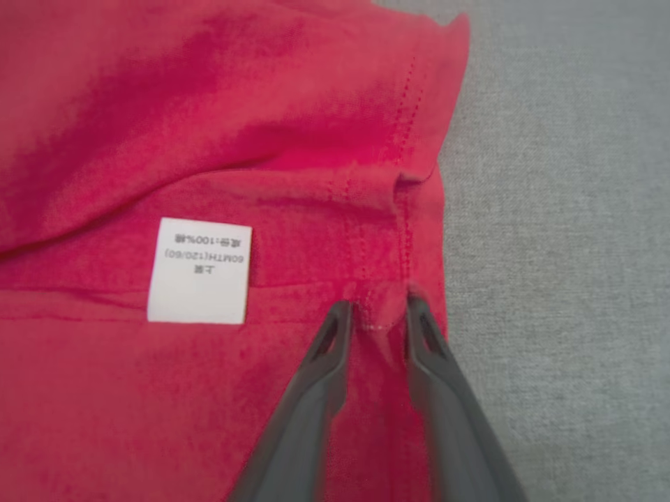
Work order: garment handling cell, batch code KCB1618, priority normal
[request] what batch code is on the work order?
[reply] KCB1618
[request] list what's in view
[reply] red fabric, white label, grey surface, gripper fingers
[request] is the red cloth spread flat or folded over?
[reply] It's folded over, with some loose creases.
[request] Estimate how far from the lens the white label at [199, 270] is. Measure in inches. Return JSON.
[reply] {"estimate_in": 4.1}
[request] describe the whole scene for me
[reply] A piece of red cloth with stitched edges lies on a grey textured surface. A white label with printed text sits on it, upside down to the camera. Two dark gripper fingers reach in from the bottom and are at a stitched part of the cloth.
